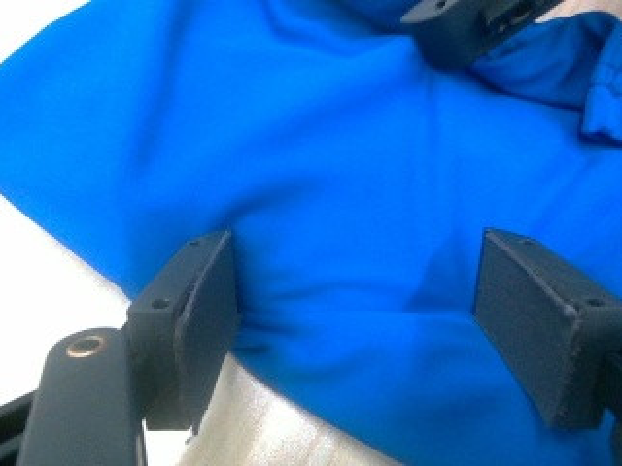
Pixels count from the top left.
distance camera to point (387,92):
4.4 inches
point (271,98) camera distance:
4.1 inches
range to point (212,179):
3.8 inches
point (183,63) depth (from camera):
4.4 inches
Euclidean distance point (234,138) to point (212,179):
0.4 inches
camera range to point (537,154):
4.4 inches
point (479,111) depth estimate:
4.7 inches
